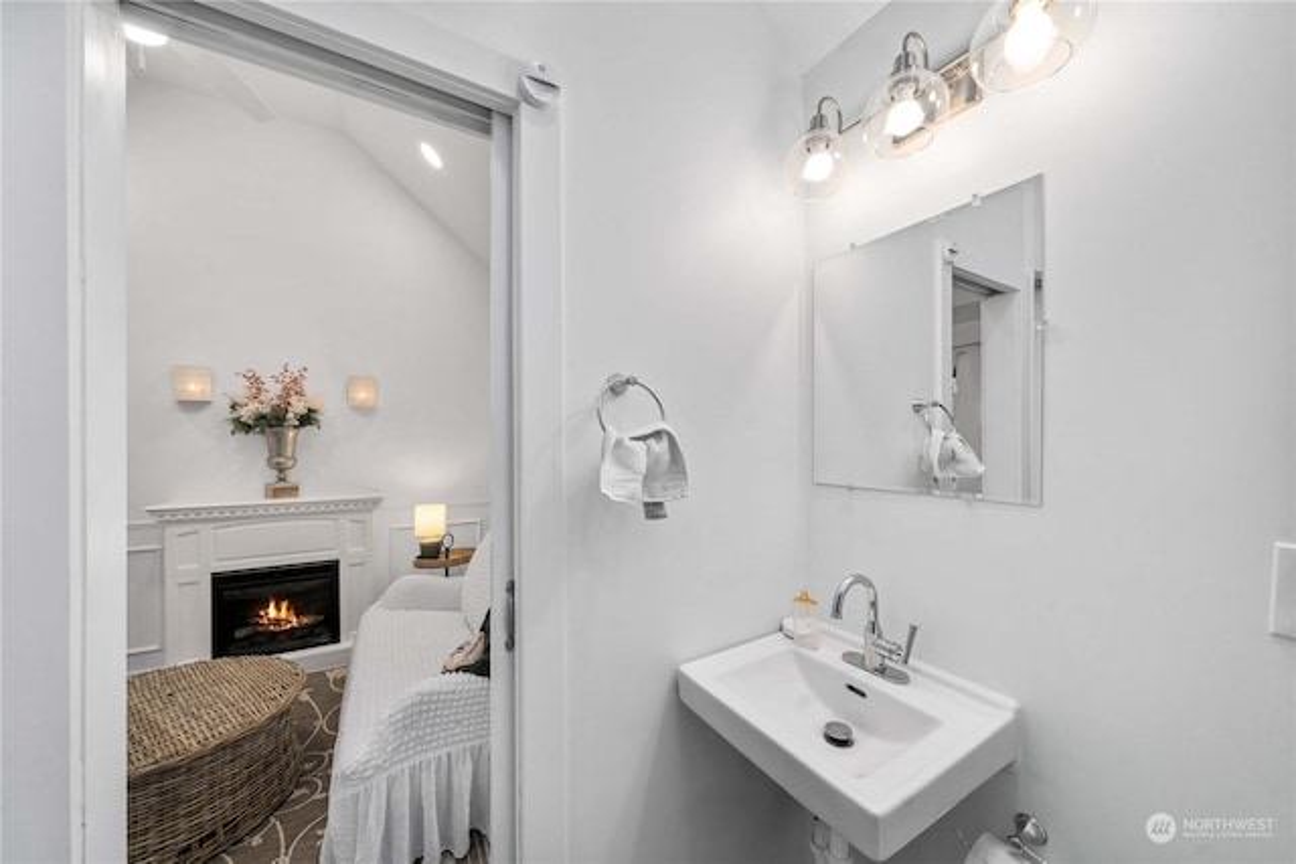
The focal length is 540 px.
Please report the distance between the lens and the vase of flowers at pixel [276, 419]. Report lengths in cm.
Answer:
Its depth is about 265.8cm.
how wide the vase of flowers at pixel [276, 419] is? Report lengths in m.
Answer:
It's about 0.443m across.
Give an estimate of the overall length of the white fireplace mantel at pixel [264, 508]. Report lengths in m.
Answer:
Maybe 1.153m.
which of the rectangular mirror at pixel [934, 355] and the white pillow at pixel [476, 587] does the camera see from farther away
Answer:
The farther one is the white pillow.
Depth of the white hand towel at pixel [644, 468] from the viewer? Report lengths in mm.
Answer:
That's 1210mm.
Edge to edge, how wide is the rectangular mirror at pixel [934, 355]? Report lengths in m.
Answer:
The rectangular mirror at pixel [934, 355]: about 0.569m.
